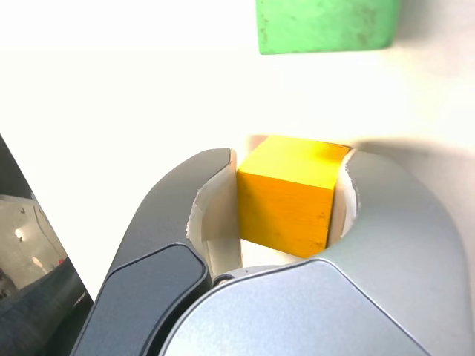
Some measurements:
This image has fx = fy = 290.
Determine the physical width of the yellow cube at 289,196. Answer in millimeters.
36
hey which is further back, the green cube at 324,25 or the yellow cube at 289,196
yellow cube
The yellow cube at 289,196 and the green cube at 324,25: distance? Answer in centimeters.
5.5
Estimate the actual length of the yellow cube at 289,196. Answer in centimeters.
5.0
